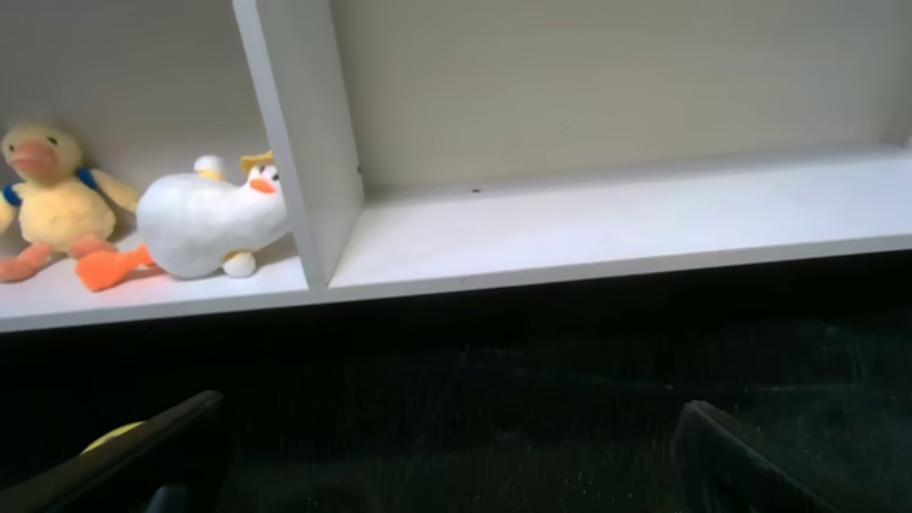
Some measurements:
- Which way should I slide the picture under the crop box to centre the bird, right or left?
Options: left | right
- right
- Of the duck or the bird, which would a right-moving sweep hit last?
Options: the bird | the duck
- the bird
